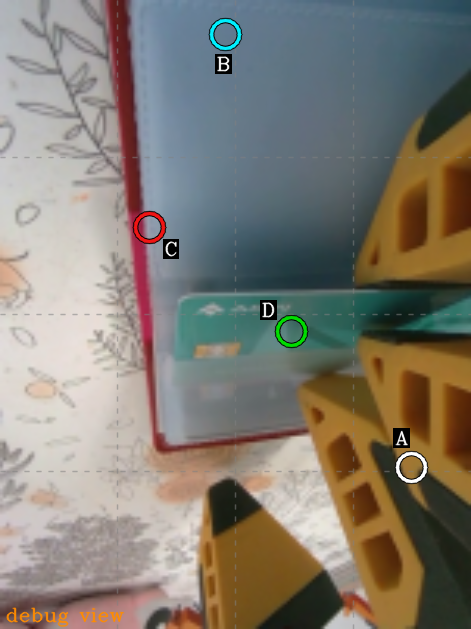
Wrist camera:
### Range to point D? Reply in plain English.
Point D sits 9.5 cm from the camera.

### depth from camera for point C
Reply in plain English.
Along the camera's viewing axis, point C is 8.4 cm out.

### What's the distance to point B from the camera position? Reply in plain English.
Measured from the camera, point B is 6.1 cm away.

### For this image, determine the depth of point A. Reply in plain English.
Seen from the camera, point A lies at a depth of 6.5 cm.

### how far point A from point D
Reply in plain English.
The segment joining point A and point D has a length of 4.0 cm.

